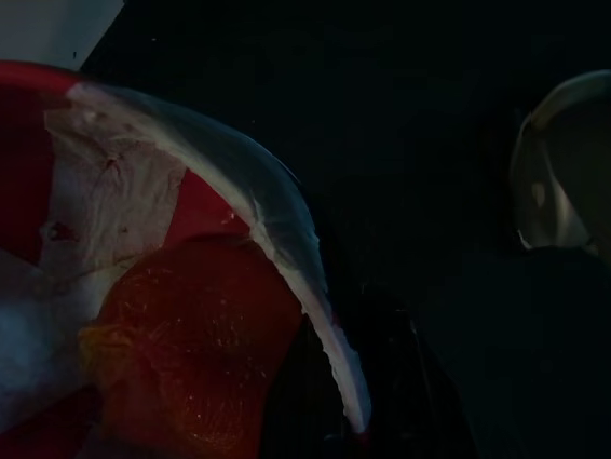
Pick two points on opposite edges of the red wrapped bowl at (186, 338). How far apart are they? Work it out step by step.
Actual span ≈ 5.7 cm
Opposite edges: (152, 446), (220, 237)
Span in pixels = √((220 - 152)² + (446 - 237)²) = 220 px
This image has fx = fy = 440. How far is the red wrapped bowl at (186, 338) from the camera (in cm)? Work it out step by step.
Depth = focal length · actual span / span in pixels = 440 · 5.7 / 220 = 11.4 cm
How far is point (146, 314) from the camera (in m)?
0.106
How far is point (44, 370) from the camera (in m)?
0.128
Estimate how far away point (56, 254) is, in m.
0.127
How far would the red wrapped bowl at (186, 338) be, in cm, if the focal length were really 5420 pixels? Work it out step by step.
Depth = focal length · actual span / span in pixels = 5420 · 5.7 / 220 = 140.4 cm
